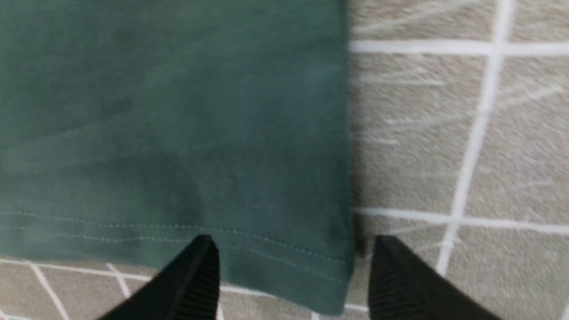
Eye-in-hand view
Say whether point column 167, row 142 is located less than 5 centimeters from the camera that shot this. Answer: no
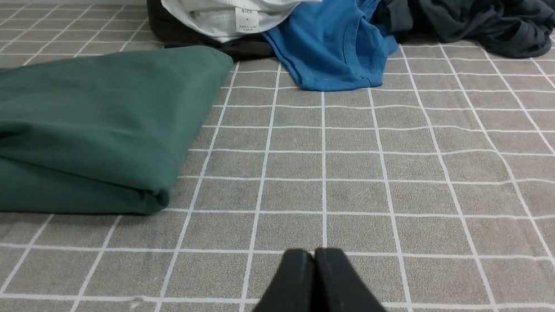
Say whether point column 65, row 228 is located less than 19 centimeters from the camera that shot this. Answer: no
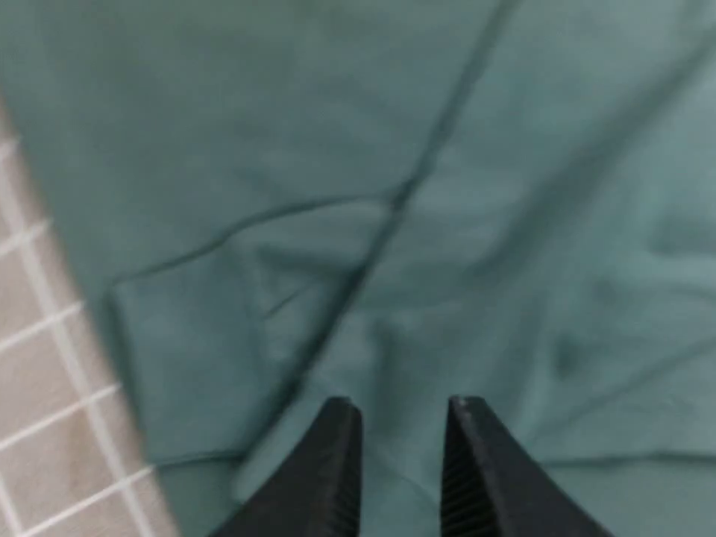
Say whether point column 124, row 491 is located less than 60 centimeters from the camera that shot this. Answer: yes
